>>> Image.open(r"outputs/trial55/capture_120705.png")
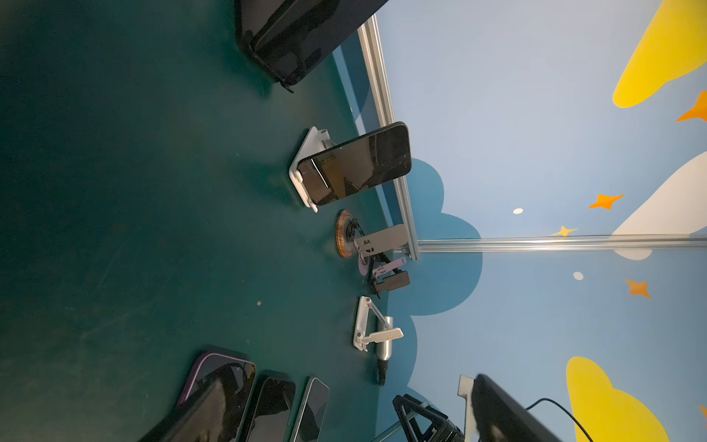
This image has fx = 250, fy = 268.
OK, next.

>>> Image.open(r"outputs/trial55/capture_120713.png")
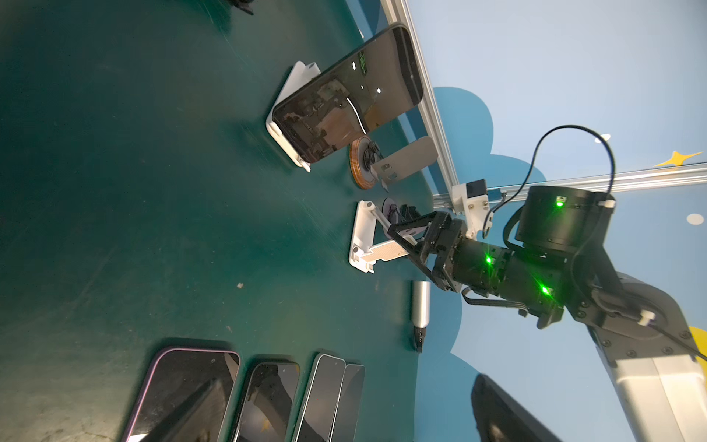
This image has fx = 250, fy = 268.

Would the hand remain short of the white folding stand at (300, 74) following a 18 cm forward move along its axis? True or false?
True.

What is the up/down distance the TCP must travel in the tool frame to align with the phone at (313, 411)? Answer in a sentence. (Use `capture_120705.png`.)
In the gripper frame, the vertical correction needed to align with the phone at (313, 411) is 28.6 cm down.

